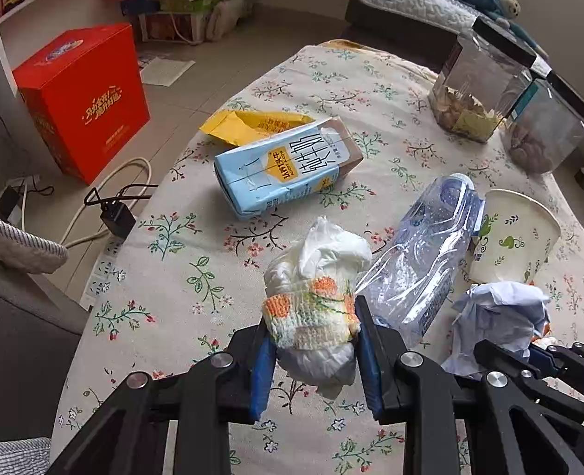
In this photo, of the point at [516, 285] and the point at [382, 148], the more distant one is the point at [382, 148].
A string stretched from the point at [537, 142] to the point at [357, 80] would measure 284 millimetres.
Judging by eye, the point at [537, 142] is 284 millimetres from the camera.
Between the point at [483, 66] and the point at [461, 154], the one lying at greater depth is the point at [461, 154].
The depth of the point at [357, 80] is 355 millimetres.
The point at [555, 312] appears at a camera distance of 214 millimetres.
